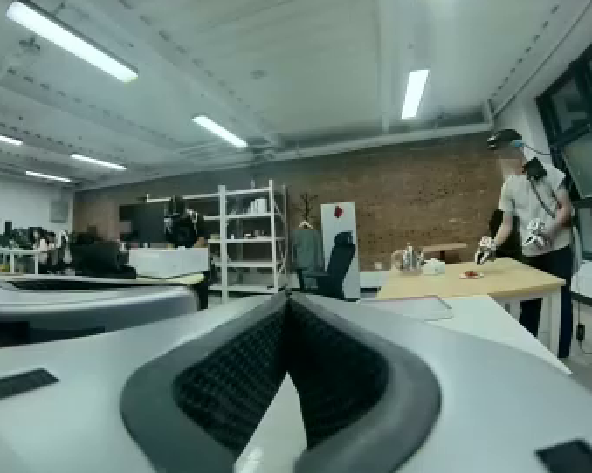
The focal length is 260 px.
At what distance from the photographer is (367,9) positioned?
158.3cm

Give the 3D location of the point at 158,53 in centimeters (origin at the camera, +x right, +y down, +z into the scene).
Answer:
(-123.8, -154.5, 176.5)

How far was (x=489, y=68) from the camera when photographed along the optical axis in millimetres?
2409

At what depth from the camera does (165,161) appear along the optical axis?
5.268m

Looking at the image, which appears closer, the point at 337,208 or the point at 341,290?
the point at 341,290

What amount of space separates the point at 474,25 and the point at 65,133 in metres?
6.126

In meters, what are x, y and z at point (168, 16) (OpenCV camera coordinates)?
(-1.056, -1.711, 1.501)

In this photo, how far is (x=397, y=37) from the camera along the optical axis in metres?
1.944

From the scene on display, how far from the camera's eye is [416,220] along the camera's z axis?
13.898 ft

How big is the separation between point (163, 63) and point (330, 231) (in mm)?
3168

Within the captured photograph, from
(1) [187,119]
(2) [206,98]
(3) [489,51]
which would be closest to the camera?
(3) [489,51]

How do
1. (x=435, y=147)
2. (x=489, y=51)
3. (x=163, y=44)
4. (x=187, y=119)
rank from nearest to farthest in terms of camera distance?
1. (x=163, y=44)
2. (x=489, y=51)
3. (x=187, y=119)
4. (x=435, y=147)

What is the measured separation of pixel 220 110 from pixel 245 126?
2.158 ft

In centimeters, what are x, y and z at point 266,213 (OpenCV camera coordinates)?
(-49.5, -37.0, 438.3)

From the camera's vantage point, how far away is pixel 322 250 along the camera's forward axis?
13.811 feet

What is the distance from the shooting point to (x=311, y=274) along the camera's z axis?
2528mm

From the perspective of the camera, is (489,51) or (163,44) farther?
(489,51)

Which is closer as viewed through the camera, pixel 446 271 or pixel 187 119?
pixel 446 271

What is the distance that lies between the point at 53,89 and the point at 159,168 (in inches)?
133.31

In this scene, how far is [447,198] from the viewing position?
404.7 cm

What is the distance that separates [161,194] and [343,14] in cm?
560.6

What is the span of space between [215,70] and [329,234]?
110.46 inches

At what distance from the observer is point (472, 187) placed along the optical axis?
3.907 meters
